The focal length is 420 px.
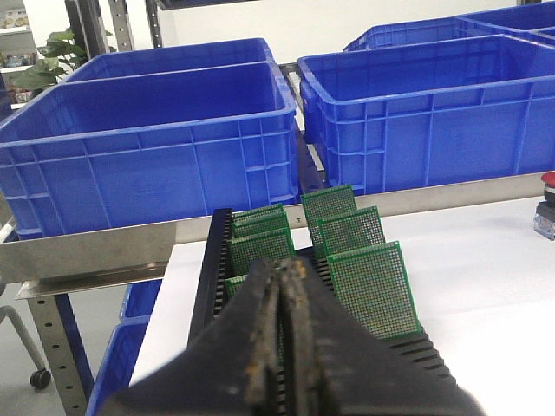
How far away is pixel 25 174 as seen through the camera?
1.858ft

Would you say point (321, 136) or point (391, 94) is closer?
point (321, 136)

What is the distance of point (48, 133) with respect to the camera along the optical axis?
73.6 cm

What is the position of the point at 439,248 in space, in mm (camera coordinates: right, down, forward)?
(201, 74, 534)

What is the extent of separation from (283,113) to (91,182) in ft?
0.910

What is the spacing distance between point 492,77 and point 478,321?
0.650 metres

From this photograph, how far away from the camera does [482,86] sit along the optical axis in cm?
58.1

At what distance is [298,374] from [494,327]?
371 millimetres

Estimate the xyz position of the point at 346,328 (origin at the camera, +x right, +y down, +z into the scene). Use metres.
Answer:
(0.013, 0.027, 0.083)

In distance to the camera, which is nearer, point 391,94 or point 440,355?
point 440,355

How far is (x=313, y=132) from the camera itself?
772 mm

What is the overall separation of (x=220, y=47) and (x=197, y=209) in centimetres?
62.4

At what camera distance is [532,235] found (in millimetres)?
538

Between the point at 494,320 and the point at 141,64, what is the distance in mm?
994

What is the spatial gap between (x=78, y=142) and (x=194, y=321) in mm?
356

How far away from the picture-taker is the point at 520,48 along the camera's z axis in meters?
0.805

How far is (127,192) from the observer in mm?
598

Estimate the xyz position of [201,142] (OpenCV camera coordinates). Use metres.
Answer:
(-0.103, -0.062, 0.571)

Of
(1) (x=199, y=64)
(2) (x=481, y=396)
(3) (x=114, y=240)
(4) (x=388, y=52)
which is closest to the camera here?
(2) (x=481, y=396)

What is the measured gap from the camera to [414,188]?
2.111 ft

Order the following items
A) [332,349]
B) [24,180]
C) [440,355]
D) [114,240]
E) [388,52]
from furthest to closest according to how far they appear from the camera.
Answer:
[388,52] > [114,240] > [24,180] > [440,355] > [332,349]

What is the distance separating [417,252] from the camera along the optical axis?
531 mm

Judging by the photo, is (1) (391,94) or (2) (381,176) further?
(1) (391,94)
